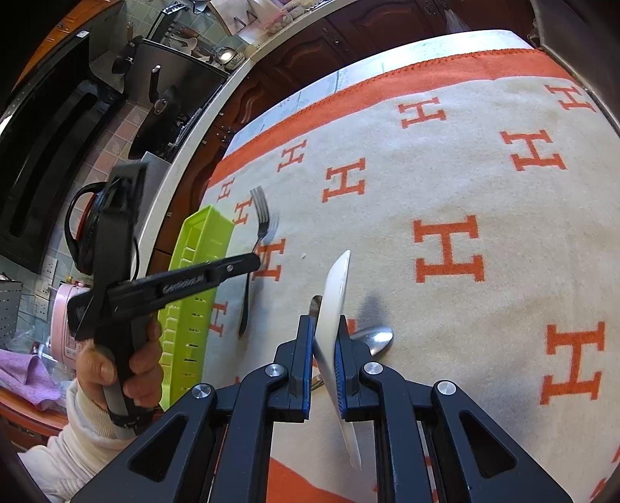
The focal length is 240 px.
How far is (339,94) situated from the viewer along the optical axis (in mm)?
282

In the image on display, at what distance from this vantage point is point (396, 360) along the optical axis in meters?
0.136

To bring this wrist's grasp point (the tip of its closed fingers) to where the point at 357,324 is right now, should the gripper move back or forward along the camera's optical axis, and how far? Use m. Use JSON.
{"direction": "forward", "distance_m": 0.033}

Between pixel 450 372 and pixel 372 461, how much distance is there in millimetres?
80

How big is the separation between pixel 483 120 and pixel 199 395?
0.255 metres

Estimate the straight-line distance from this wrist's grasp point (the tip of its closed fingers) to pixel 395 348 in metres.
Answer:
0.050

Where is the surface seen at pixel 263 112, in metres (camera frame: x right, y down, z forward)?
(-0.213, -0.571, 0.730)

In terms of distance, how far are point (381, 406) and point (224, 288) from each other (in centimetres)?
26.9

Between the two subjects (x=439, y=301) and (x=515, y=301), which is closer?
(x=515, y=301)

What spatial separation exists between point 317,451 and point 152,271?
0.524m

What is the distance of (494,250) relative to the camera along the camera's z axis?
0.118 meters

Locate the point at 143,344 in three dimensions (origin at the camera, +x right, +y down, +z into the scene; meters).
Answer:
(-0.135, 0.059, 0.137)

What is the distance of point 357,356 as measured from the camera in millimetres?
88

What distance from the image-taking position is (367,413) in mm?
65

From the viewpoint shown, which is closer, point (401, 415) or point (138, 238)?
point (401, 415)

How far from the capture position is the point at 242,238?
0.296 metres

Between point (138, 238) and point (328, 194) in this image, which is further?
point (138, 238)

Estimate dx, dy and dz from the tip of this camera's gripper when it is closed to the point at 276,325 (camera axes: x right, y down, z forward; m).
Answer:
(-0.042, 0.017, 0.081)

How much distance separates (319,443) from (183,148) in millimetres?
673

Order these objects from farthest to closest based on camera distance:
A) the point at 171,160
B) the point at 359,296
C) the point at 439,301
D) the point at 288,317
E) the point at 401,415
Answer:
the point at 171,160 → the point at 288,317 → the point at 359,296 → the point at 439,301 → the point at 401,415

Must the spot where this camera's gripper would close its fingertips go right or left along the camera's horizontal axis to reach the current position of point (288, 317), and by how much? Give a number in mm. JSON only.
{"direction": "left", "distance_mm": 29}

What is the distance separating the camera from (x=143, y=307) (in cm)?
11.5

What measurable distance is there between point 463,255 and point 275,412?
134 millimetres

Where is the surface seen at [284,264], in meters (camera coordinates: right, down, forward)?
(-0.035, -0.002, 0.229)

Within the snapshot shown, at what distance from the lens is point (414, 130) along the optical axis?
7.15 inches

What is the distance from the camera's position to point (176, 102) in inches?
23.07

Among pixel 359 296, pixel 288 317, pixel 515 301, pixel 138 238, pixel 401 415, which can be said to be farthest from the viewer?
pixel 138 238
